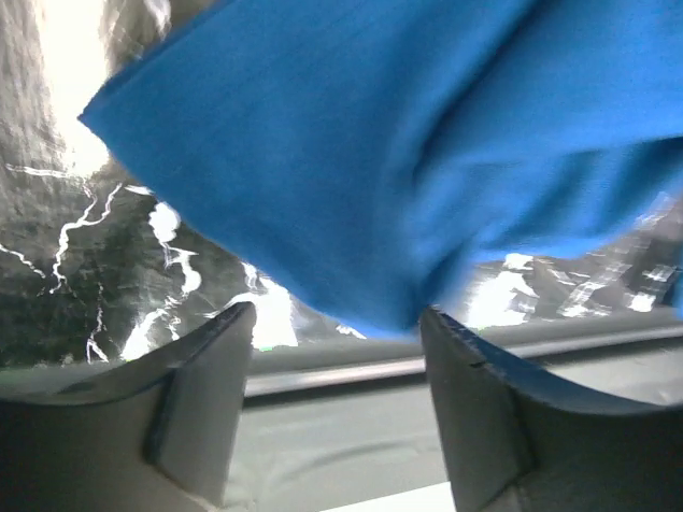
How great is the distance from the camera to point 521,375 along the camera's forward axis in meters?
0.083

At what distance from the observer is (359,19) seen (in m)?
0.123

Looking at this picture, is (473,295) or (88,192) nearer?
(88,192)

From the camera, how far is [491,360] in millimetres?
92

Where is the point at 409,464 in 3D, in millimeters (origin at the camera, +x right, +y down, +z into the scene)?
(47, 146, 291)

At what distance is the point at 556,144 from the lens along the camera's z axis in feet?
0.465

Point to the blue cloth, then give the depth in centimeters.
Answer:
(373, 159), 14.7 centimeters

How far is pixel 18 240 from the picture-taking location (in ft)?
0.448

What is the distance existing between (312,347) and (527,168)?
4.88 inches

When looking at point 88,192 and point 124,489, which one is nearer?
point 124,489

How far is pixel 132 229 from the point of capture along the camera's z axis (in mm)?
145

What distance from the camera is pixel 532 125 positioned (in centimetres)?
13.6

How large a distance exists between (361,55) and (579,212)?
0.116 meters

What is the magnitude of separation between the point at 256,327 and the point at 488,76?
0.134 meters

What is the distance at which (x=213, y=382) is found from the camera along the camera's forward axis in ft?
0.336

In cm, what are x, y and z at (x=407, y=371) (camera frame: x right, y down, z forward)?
(3.7, 6.5, 23.5)

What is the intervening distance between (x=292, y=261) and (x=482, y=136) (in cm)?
8.3

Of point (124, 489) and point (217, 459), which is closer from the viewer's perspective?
point (124, 489)
